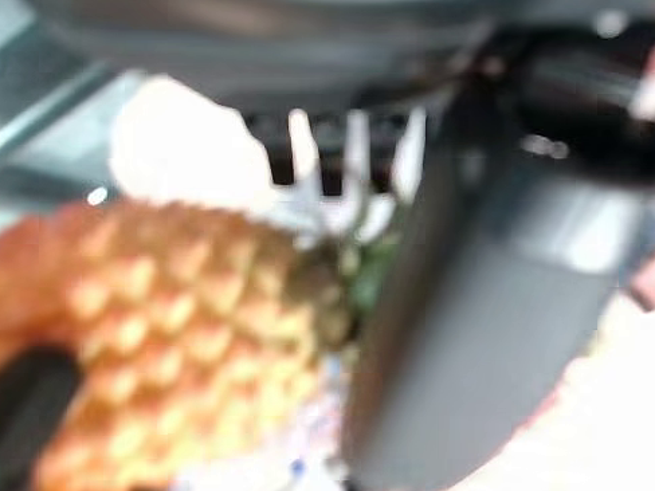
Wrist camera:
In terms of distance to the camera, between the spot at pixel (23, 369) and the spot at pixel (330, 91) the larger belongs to the spot at pixel (23, 369).
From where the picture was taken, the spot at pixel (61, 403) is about 12.5cm away.
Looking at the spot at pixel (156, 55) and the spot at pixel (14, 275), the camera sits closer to the spot at pixel (156, 55).
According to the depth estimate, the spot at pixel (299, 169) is 16.5cm from the camera.
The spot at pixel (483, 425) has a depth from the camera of 6.9cm.
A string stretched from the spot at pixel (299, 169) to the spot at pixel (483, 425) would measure 12.0cm.
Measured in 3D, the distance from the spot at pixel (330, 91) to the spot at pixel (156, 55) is 2.7cm.
